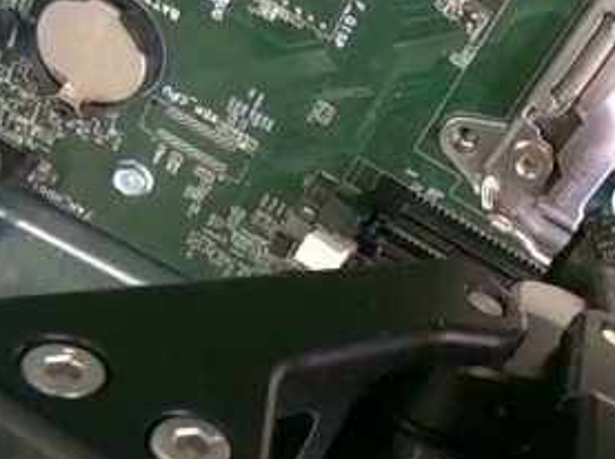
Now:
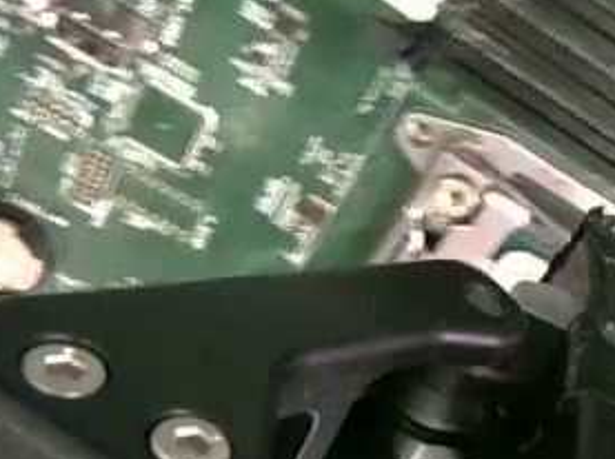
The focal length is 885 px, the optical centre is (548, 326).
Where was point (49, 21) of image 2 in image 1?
out of view
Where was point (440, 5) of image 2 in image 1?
out of view
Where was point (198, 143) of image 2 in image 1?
out of view
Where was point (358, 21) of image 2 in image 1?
out of view
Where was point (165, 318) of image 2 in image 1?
on the gripper
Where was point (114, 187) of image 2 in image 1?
out of view
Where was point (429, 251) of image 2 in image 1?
out of view
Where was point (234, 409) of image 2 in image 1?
on the gripper
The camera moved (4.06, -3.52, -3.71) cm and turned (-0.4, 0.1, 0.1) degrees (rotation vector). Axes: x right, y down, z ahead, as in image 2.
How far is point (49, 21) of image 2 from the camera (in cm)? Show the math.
Same point in image 1: out of view, so can't triangulate
Depth by eye ≈ 15.9 cm
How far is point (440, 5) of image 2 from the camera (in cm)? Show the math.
Same point in image 1: out of view, so can't triangulate
Depth by eye ≈ 15.2 cm
